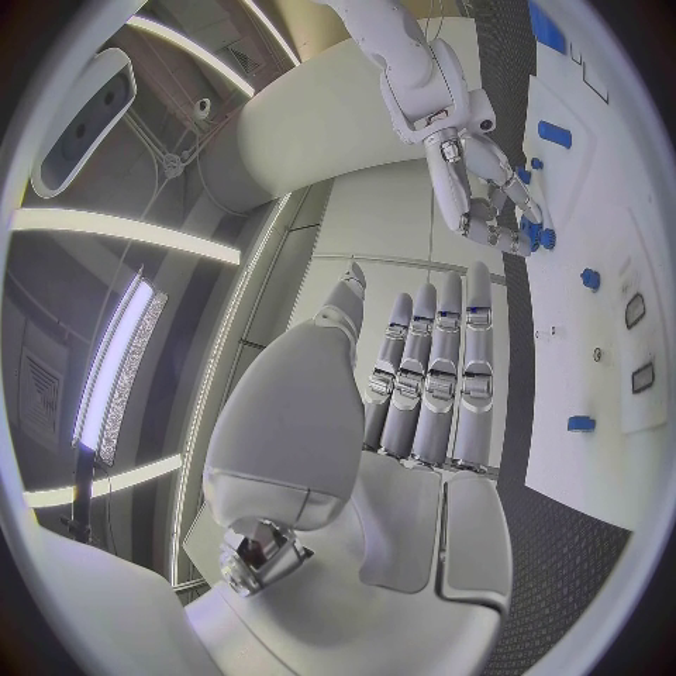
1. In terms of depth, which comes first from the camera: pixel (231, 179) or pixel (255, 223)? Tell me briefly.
Checking pixel (231, 179) against pixel (255, 223), the one with less depth is pixel (231, 179).
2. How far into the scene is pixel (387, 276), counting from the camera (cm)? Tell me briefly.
Seen from the camera, pixel (387, 276) lies at a depth of 110cm.
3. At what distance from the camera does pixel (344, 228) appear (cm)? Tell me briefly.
The range from the camera to pixel (344, 228) is 132cm.
